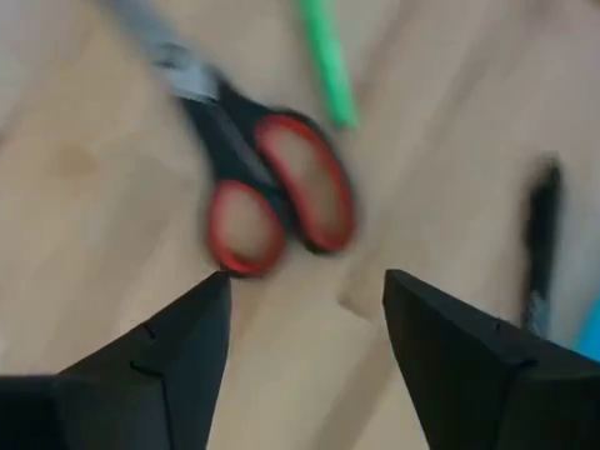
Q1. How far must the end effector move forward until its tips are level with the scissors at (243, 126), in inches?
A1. About 3.8 inches, forward only.

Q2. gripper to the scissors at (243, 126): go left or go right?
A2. Should be left.

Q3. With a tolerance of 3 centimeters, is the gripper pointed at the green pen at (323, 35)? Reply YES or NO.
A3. NO

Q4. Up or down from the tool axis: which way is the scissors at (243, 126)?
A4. Move up.

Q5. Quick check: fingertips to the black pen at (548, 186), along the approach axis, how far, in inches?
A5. 3.7 inches forward.

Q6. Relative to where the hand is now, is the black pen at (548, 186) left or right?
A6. I'm going with right.

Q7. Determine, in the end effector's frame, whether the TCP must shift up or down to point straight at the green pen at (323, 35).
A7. Move up.

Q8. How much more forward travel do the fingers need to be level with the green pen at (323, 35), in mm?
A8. The green pen at (323, 35) is 111 millimeters ahead.

